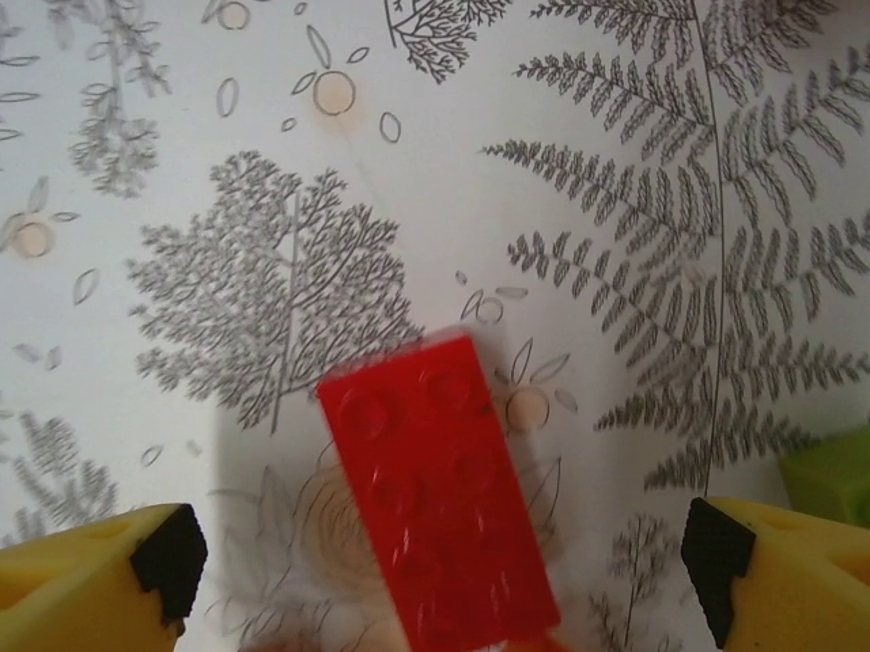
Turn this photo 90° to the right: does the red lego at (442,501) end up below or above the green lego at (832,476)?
above
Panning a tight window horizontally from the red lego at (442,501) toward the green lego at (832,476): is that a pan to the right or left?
right
